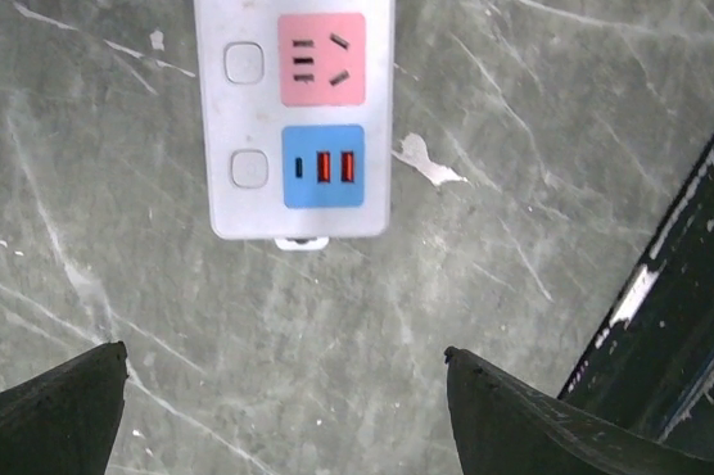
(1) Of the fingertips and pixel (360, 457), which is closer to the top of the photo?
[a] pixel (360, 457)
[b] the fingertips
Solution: [b]
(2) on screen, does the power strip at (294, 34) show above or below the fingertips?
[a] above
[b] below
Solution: [a]
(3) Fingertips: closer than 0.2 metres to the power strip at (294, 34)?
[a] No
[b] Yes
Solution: [b]
